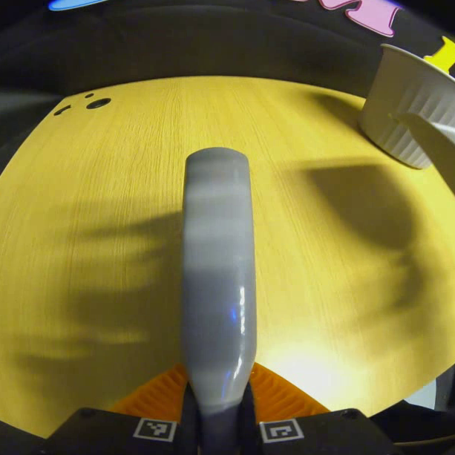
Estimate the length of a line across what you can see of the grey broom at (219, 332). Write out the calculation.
Real span ~ 3.4 cm
Edge pixels: (181, 332), (256, 332)
Span in pixels = 256 - 181 = 75 px
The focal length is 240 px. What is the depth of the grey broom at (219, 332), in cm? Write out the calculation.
Depth = focal length * real span / span in pixels = 240 * 3.4 / 75 = 10.9 cm
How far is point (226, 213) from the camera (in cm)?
11.3
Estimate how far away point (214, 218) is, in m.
0.112
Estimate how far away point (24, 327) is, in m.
0.168
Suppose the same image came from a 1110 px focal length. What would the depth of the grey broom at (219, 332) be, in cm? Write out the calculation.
Depth = focal length * real span / span in pixels = 1110 * 3.4 / 75 = 50.3 cm
